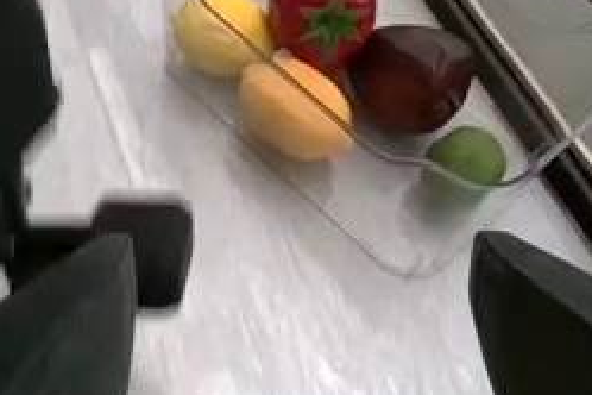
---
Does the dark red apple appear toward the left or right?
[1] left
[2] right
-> [2]
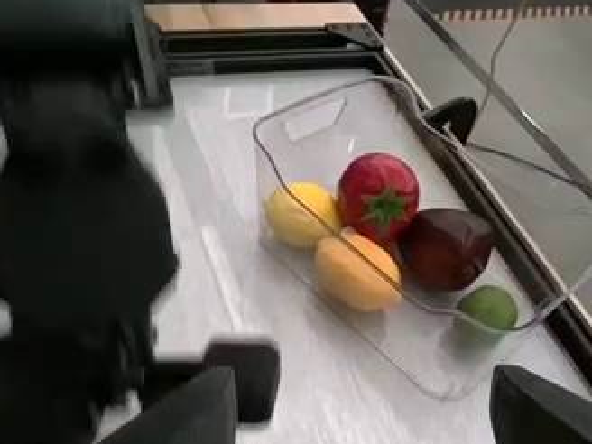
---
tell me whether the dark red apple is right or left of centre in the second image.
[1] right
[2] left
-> [1]
